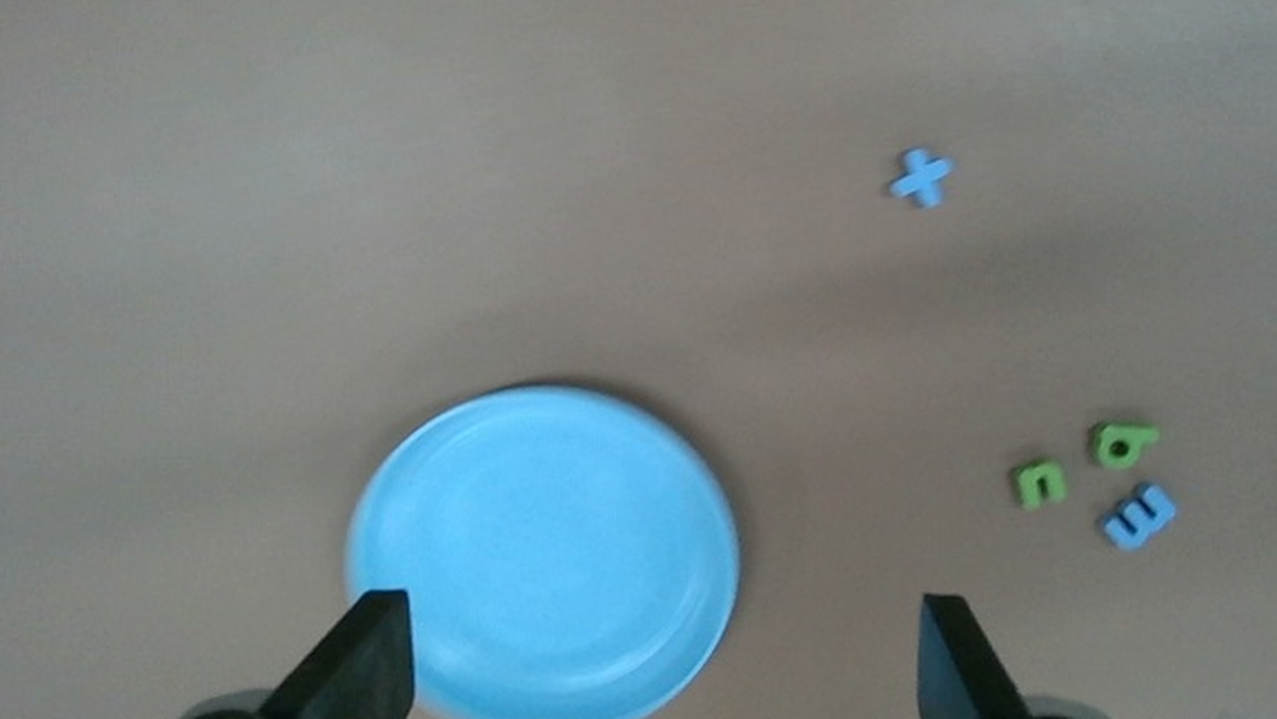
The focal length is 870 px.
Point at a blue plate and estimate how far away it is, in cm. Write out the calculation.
Position in the image: (557, 535)
Opposite edges: (452, 409), (649, 714)
Span in pixels = √((649 − 452)² + (714 − 409)²) = 363 px
Actual span ≈ 19.9 cm
Depth = focal length × actual span ÷ span in pixels = 870 × 19.9 ÷ 363 = 47.7 cm
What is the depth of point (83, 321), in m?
0.436
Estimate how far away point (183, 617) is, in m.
0.473
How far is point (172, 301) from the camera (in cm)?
43.6
